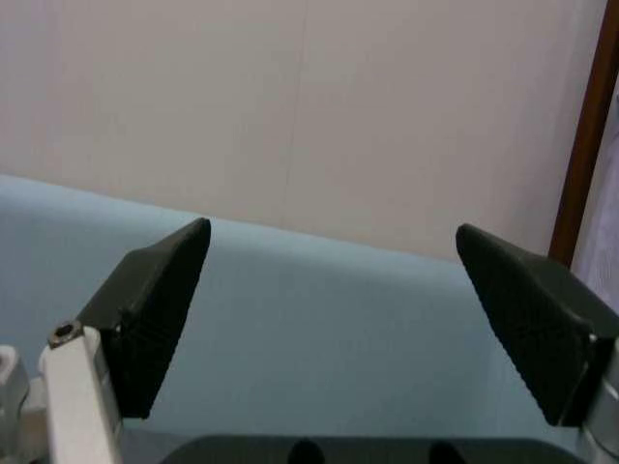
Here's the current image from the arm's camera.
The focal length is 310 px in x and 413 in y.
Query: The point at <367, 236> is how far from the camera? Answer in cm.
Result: 83.3 centimeters
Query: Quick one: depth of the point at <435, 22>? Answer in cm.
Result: 76.5 centimeters
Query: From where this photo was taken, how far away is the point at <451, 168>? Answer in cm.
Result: 82.1 centimeters
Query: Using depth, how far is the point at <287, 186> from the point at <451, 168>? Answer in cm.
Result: 43.0 centimeters
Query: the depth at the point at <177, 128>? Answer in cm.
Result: 73.1 centimeters
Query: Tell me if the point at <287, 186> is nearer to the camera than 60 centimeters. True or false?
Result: false
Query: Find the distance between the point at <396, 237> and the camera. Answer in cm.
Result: 83.9 centimeters
